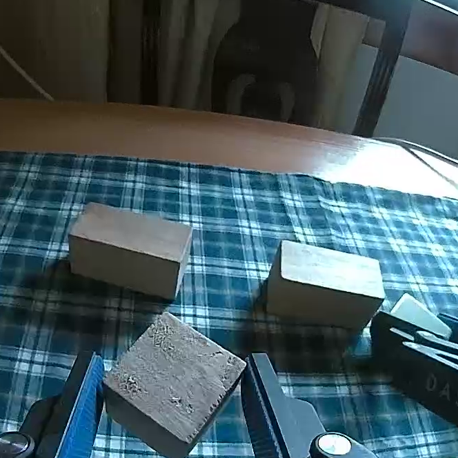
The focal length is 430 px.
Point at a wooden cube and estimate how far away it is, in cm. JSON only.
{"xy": [176, 387], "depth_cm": 10.9}
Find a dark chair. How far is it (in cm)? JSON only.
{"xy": [272, 11], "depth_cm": 52.3}
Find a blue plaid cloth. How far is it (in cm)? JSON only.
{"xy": [30, 213], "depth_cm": 26.5}
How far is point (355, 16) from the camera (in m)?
0.512
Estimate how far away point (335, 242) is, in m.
0.274
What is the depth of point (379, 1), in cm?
48.0
